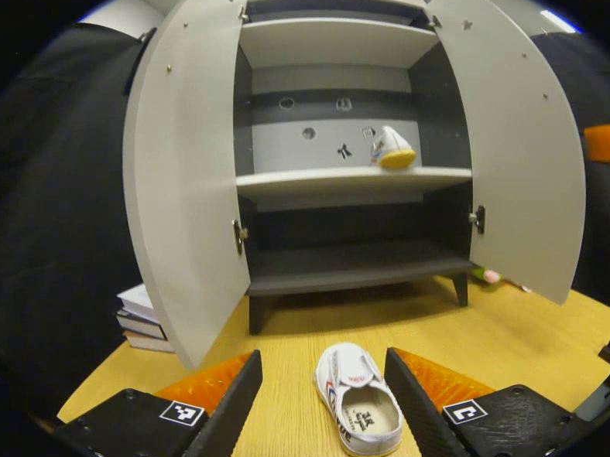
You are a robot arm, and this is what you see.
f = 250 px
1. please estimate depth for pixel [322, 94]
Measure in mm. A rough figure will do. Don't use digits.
Six hundred three millimetres.
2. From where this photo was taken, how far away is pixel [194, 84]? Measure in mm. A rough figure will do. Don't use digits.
Two hundred thirty-two millimetres.
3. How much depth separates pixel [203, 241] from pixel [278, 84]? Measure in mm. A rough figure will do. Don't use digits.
Three hundred twenty-four millimetres.
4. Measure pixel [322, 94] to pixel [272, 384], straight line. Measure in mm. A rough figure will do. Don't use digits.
Seven hundred sixty millimetres.
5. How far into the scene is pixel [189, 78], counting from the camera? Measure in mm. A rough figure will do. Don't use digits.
Two hundred fourteen millimetres.
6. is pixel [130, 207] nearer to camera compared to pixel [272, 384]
Yep.
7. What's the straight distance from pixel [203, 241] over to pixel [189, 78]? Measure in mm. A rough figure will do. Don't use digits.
Two hundred twenty-five millimetres.
